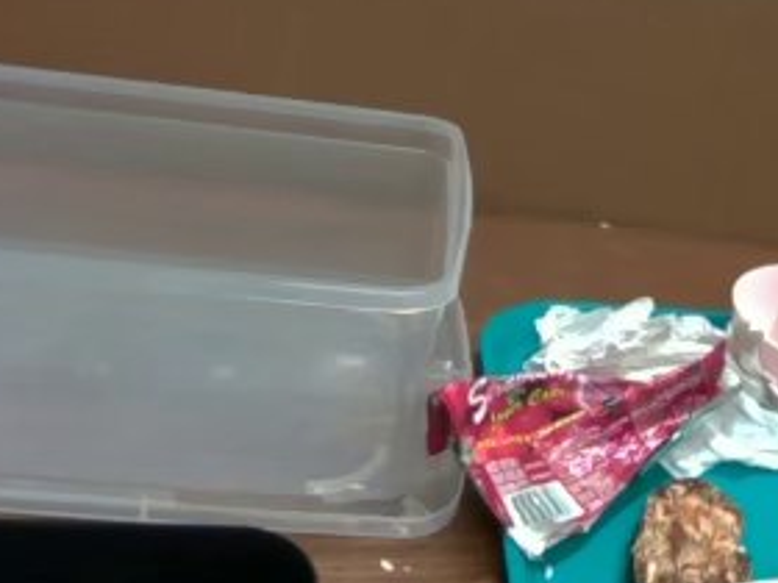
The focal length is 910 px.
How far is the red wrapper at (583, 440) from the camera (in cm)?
37.1
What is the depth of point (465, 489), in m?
0.368
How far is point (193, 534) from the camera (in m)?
0.271
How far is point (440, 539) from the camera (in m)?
0.343
